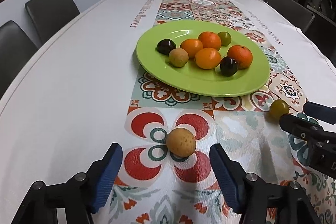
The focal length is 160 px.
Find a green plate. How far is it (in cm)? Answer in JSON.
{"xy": [253, 87], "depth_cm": 17.9}
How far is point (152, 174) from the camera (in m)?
0.14
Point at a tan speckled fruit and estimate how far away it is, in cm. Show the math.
Pixel: (181, 142)
Endpoints: (165, 142), (195, 142)
Size in pixels = 195 - 165 = 30 px
Actual size ~ 2.7 cm
Distance from the camera = focal length * actual size / size in pixels = 160 * 2.7 / 30 = 14.4 cm
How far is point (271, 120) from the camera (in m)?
0.17
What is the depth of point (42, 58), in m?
0.27
